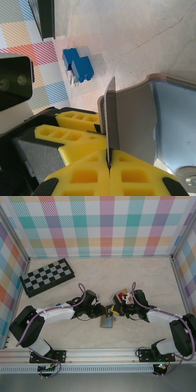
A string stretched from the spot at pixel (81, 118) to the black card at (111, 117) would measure 0.061 metres.
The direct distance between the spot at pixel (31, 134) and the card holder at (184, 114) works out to 0.125 metres.
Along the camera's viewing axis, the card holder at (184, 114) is 0.136 metres out.
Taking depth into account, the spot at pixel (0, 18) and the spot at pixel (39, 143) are 0.679 metres apart.
